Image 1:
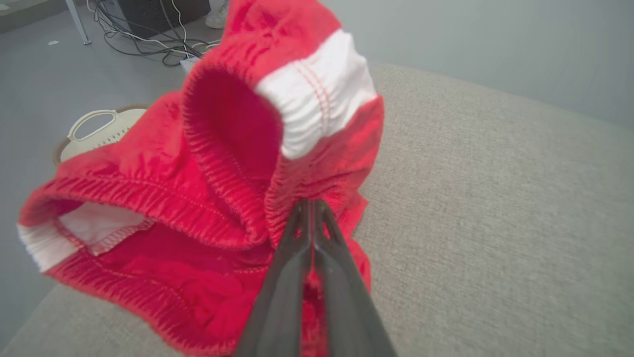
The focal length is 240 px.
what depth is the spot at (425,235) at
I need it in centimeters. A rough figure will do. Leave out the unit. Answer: 14
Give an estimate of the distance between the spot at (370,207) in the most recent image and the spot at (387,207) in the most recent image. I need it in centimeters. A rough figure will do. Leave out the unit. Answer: 1
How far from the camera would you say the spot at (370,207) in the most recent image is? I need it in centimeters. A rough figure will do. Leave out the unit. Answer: 16
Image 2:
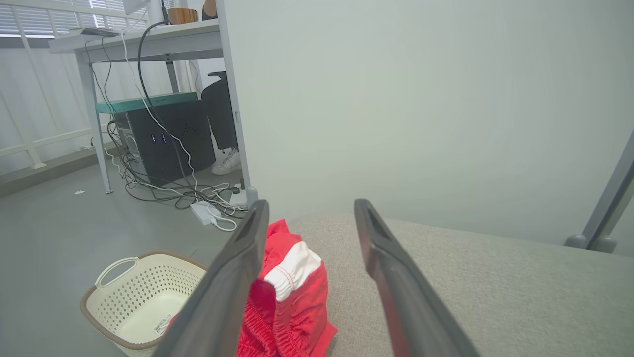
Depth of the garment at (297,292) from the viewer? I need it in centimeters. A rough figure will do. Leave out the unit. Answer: 19
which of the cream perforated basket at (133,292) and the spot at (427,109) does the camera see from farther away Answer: cream perforated basket at (133,292)
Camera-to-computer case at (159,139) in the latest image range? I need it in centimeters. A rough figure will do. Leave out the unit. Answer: 146
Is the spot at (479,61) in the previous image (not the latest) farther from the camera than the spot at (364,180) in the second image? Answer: no
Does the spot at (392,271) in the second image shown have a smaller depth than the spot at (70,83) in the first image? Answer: yes
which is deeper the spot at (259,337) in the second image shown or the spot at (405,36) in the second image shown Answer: spot at (405,36) in the second image shown
